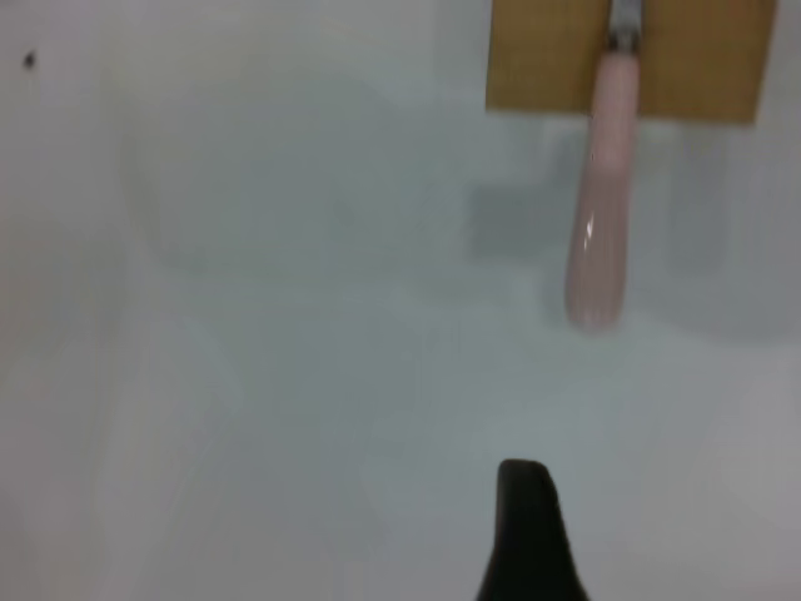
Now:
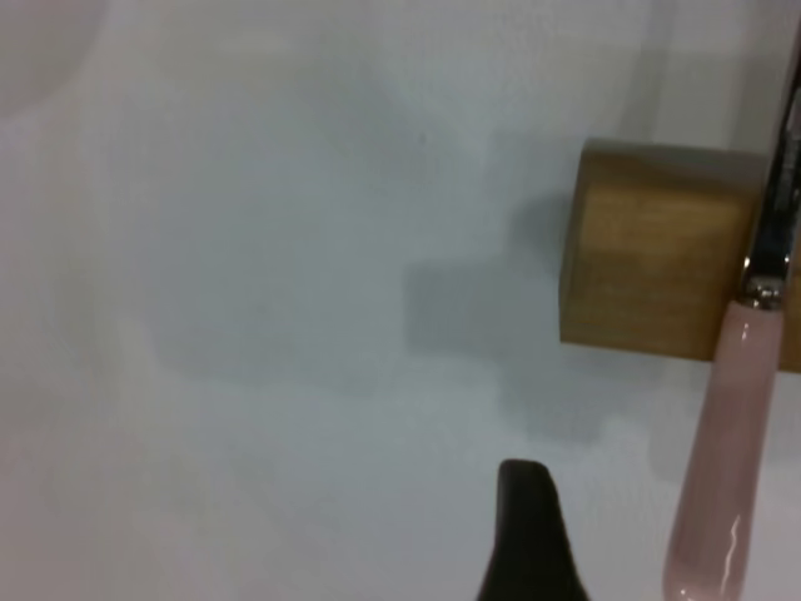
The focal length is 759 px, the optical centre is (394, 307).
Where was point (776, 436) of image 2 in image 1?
[667, 201]
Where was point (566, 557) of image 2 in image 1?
on the gripper
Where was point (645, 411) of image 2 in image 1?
[564, 188]
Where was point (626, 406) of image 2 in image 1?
[549, 185]
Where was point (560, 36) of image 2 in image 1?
out of view
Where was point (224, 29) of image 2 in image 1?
out of view
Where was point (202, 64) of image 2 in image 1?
out of view
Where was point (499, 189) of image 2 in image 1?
[441, 5]
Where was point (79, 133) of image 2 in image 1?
out of view
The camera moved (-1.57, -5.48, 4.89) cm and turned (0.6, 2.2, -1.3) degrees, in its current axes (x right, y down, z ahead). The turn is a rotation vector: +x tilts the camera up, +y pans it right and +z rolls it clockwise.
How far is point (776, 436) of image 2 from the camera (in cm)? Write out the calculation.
Same point in image 1: (667, 201)
Lens distortion: small
Without the rotation = (667, 201) rotated by (-0.6, -2.2, 1.3) degrees = (636, 216)
Parallax in y = 216 − 436 = -220 px
Pixels from centre = 216 − 307 = -91 px
Depth = (focal length × move down − pixels from centre × move ahead) ÷ parallax = (759 × (-5.48) − (-91) × 4.89) ÷ (-220) = (-4159.32 − (-444.99)) ÷ (-220) = -3714.33 ÷ (-220) = 16.9 cm
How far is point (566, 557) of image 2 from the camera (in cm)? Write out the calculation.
Same point in image 1: it moves with the camera, so can't triangulate
Depth ≈ 9.3 cm
